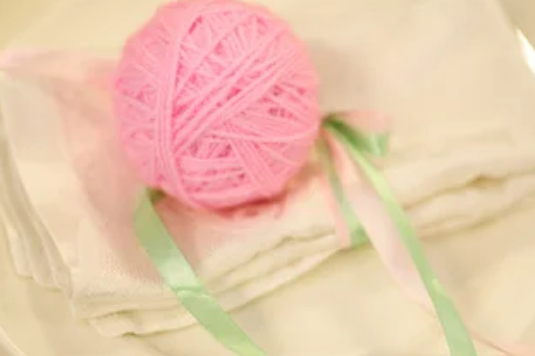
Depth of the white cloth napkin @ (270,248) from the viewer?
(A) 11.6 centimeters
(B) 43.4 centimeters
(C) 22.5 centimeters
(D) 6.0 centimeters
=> B
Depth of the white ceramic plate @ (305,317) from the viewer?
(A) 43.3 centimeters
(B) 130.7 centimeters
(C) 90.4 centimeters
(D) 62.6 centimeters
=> A
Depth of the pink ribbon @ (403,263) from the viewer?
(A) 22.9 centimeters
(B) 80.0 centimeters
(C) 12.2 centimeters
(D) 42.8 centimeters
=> D
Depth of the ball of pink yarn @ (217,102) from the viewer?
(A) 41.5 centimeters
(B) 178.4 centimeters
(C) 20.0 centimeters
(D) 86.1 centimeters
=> A
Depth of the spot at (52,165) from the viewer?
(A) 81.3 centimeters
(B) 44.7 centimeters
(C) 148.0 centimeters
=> B
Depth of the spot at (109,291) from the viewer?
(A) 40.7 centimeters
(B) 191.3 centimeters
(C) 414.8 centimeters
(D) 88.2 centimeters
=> A
